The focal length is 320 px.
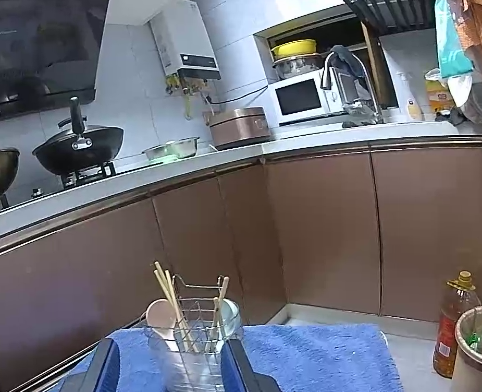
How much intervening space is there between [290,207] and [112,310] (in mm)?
821

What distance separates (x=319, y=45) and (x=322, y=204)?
107.0cm

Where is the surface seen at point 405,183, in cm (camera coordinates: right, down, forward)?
(57.0, -6.9, 100.4)

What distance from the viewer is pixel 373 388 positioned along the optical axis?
1.179 ft

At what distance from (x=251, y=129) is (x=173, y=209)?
0.90 m

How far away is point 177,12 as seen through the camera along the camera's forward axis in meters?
1.63

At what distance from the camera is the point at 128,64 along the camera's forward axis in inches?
59.54

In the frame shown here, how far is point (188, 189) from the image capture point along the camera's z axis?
38.07 inches

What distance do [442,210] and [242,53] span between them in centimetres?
140.8

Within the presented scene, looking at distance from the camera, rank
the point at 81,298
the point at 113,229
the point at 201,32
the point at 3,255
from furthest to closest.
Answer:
the point at 201,32 > the point at 113,229 > the point at 81,298 > the point at 3,255

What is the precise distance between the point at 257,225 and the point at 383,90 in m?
0.94

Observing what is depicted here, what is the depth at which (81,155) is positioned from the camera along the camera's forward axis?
35.80 inches

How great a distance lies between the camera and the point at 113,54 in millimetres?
1453

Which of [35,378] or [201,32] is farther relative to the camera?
[201,32]

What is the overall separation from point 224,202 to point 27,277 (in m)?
0.69

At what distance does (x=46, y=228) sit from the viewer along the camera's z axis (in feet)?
1.98

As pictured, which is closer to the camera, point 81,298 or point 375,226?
point 81,298

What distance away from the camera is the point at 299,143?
120.6 centimetres

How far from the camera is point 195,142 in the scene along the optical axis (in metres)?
1.45

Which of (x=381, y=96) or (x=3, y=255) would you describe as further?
(x=381, y=96)

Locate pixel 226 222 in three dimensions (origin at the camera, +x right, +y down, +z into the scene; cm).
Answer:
(-5.0, 8.9, 109.7)

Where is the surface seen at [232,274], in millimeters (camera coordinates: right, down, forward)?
(-29, 272, 1099)

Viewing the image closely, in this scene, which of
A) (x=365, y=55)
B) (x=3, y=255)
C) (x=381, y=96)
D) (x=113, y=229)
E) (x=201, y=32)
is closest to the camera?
(x=3, y=255)
